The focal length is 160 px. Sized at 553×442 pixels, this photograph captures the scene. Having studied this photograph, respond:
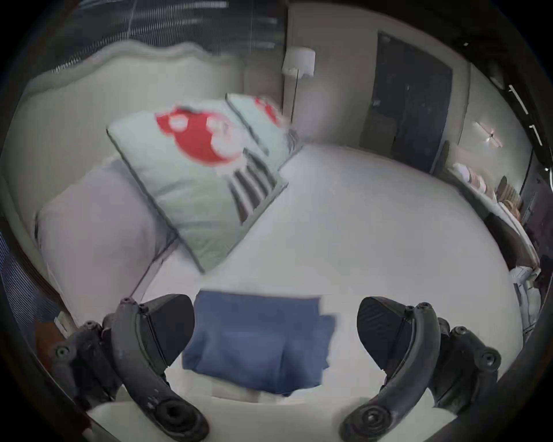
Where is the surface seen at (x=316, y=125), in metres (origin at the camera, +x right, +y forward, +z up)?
(0.623, 2.249, 1.494)

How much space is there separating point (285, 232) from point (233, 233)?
13.2cm

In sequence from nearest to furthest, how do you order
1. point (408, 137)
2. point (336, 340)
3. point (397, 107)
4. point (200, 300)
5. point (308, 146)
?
point (336, 340)
point (200, 300)
point (308, 146)
point (397, 107)
point (408, 137)

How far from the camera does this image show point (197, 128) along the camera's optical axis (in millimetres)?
311

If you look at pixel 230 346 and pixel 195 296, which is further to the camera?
pixel 195 296

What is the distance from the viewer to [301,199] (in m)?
0.520

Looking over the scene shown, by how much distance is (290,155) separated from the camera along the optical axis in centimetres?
76.4

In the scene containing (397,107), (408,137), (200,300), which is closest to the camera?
(200,300)

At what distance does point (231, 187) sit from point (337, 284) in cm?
30.4

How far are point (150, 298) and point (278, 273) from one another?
0.907ft

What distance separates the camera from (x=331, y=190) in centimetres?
57.3

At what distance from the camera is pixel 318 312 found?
0.252 meters

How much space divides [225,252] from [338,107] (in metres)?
2.651

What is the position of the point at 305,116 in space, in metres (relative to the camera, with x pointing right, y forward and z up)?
(0.447, 2.194, 1.629)

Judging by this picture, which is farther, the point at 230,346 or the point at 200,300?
the point at 200,300

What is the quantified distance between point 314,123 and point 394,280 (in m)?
2.575

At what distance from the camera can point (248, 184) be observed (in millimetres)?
378

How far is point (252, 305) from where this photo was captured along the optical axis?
0.852 ft

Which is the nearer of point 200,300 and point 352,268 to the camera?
point 200,300

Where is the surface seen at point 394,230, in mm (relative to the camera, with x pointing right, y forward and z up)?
(366, 425, -32)

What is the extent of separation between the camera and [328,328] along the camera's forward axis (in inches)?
8.93

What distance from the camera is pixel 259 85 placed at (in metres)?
1.361

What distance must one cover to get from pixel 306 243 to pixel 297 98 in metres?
2.554
